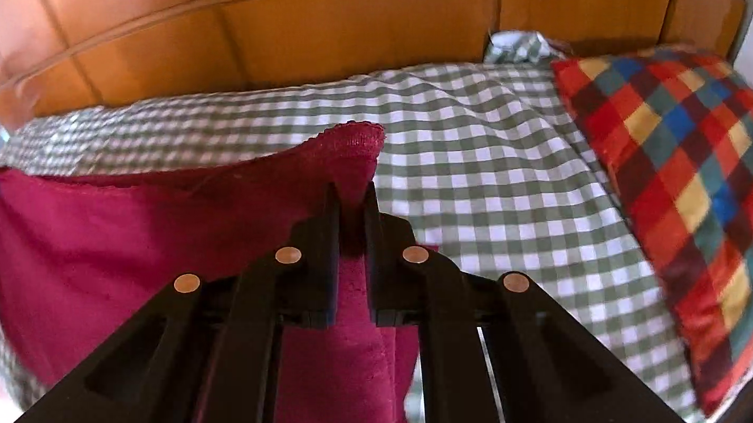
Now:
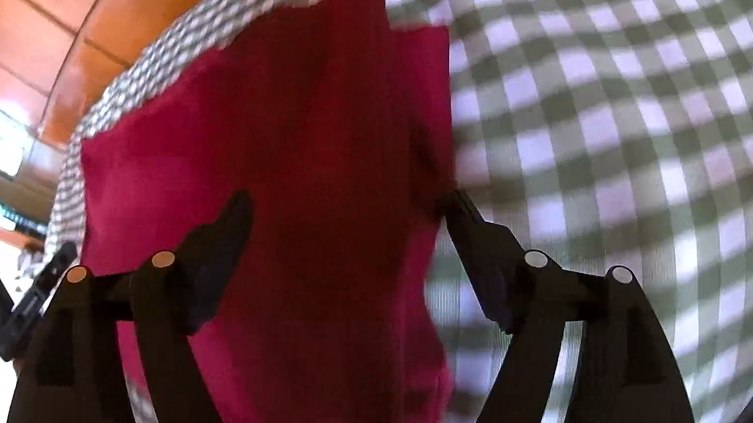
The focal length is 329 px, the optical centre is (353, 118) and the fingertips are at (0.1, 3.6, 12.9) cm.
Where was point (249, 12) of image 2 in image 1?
[255, 135]
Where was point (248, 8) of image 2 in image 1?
[255, 131]
